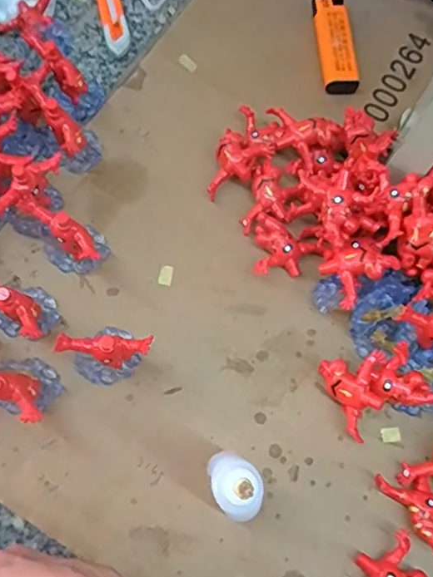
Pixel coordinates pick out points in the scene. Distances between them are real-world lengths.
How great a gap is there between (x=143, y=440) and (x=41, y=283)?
114mm

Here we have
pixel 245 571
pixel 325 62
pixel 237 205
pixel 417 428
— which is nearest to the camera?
pixel 245 571

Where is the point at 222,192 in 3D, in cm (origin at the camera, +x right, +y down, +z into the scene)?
(0.4, -6.2, 35.3)

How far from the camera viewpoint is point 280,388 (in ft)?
1.020

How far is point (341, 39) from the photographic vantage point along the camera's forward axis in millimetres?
392

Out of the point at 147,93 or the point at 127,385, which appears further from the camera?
the point at 147,93

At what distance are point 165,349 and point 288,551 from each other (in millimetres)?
130

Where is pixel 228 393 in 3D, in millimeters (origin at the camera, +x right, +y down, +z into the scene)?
(7, 61, 308)

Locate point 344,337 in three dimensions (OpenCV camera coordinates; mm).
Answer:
(77, 30, 325)

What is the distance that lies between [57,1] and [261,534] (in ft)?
1.300

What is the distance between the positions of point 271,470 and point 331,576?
0.061 meters

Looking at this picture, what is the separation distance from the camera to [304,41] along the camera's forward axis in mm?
397

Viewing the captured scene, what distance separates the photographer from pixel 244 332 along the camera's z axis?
322mm

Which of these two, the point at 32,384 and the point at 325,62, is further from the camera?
the point at 325,62

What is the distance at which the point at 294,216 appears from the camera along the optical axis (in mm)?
339

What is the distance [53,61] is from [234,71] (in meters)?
0.128

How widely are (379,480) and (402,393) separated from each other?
1.94 inches

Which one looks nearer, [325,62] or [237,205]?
[237,205]

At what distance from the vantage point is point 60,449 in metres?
0.290

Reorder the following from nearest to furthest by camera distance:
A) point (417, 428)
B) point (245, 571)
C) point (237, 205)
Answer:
point (245, 571), point (417, 428), point (237, 205)

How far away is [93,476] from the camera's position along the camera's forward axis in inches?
11.26

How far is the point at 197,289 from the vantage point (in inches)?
12.99

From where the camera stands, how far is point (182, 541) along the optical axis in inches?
10.95
